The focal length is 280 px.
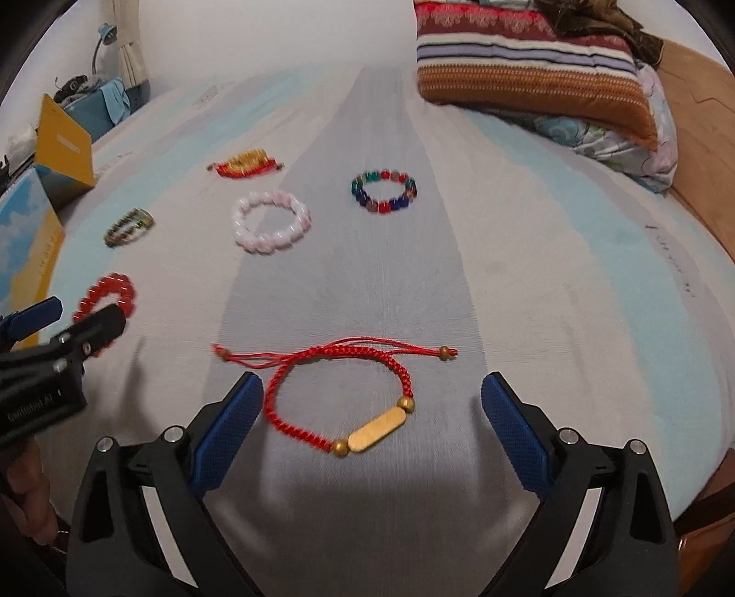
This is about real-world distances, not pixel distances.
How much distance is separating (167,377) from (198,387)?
22 millimetres

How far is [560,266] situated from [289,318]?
0.203 meters

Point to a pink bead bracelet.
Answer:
[271, 221]

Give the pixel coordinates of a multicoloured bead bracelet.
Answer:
(385, 191)

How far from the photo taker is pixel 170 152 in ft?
1.122

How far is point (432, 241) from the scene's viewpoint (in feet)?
0.646

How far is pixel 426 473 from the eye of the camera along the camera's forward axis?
10.4cm

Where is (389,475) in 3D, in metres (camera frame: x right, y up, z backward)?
(0.006, -0.075, -0.103)

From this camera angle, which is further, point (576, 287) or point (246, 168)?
point (246, 168)

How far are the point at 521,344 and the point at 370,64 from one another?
1.151 meters

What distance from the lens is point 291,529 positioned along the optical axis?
0.084 metres

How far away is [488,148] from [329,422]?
0.430m

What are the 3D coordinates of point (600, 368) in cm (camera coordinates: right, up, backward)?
(14.2, -4.4, -13.4)

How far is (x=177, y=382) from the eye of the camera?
118 mm

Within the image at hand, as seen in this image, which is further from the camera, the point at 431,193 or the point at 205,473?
the point at 431,193

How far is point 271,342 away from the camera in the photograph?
0.139 m

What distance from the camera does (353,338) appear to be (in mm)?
142

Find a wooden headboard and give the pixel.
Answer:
(703, 115)

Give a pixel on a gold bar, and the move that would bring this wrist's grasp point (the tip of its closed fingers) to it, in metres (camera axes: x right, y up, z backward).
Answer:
[376,429], offset (-0.001, -0.019, 0.016)

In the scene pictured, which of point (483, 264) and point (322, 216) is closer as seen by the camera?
point (483, 264)

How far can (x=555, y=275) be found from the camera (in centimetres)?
18.4
